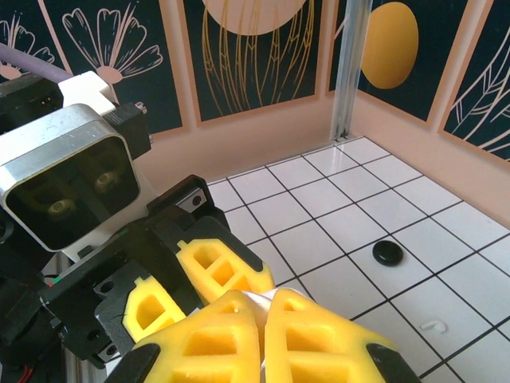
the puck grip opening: 0.05 metres.
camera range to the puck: 0.52 metres.
